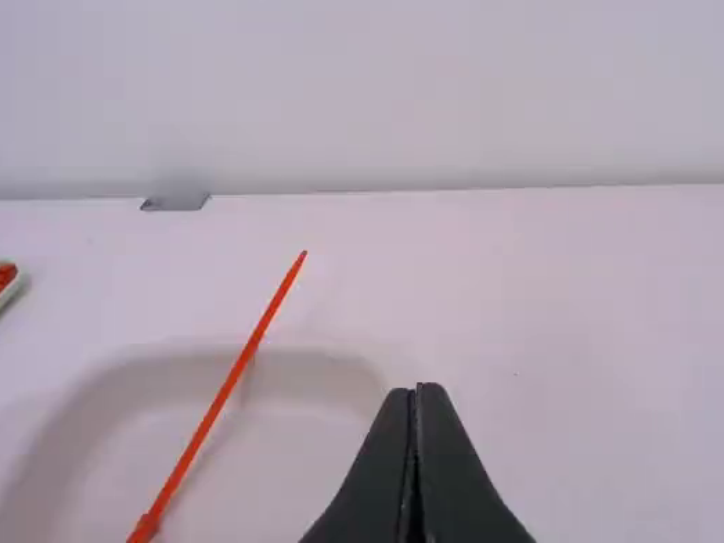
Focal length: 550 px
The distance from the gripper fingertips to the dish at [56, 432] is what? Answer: 278 millimetres.
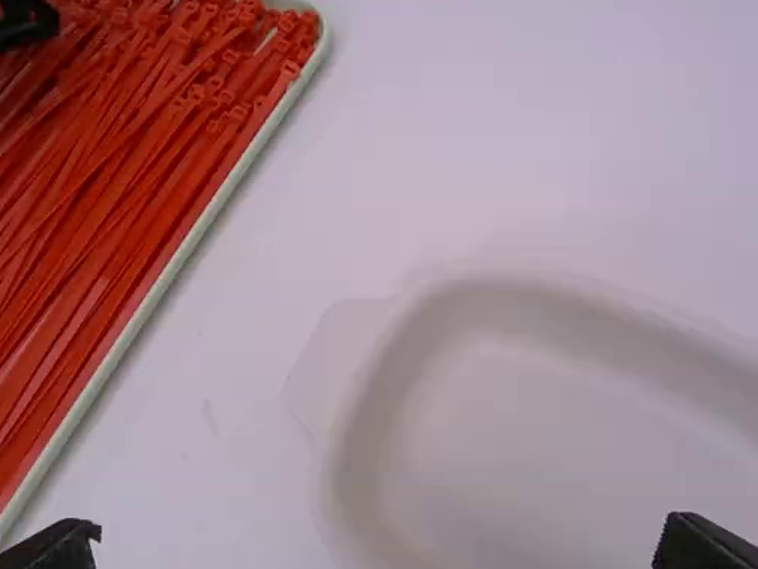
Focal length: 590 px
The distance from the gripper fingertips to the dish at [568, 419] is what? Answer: 180 millimetres.
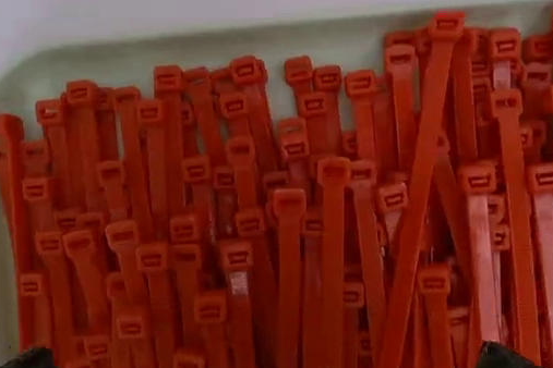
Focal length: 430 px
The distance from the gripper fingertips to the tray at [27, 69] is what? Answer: 127 millimetres.
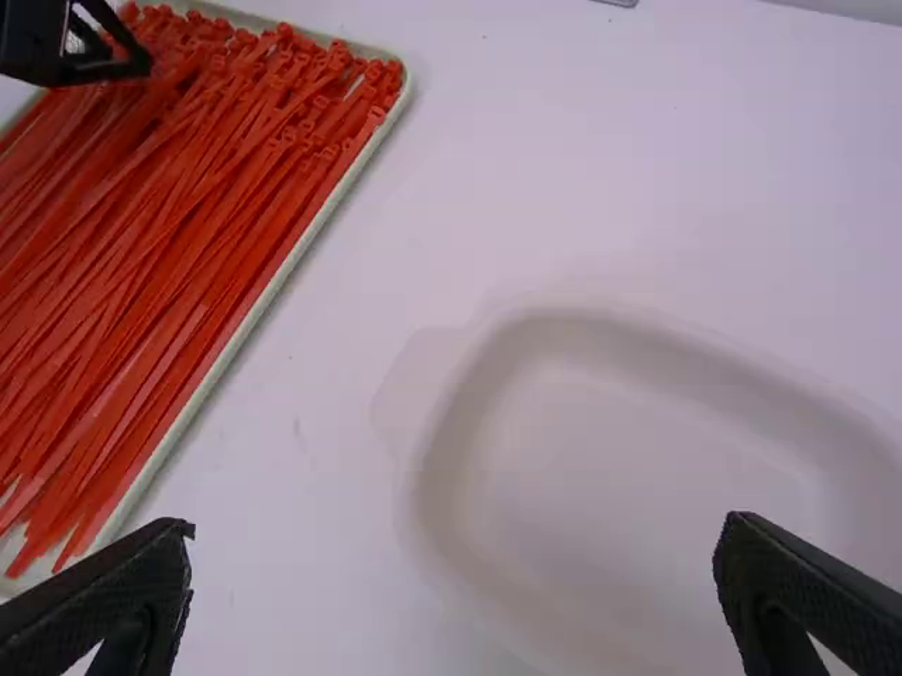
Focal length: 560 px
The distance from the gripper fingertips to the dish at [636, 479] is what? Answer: 175 millimetres.
